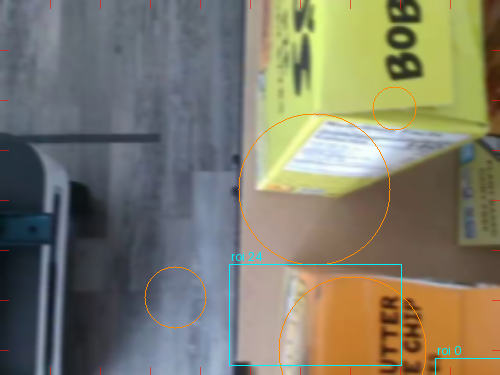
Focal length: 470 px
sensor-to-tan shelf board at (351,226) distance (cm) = 27
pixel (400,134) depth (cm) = 13
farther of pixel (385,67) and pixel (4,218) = pixel (4,218)
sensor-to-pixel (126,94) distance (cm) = 102
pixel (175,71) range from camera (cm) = 103
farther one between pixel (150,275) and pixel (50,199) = pixel (150,275)
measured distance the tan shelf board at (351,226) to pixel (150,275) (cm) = 77
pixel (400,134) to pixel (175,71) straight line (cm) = 96
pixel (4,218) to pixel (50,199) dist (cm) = 6
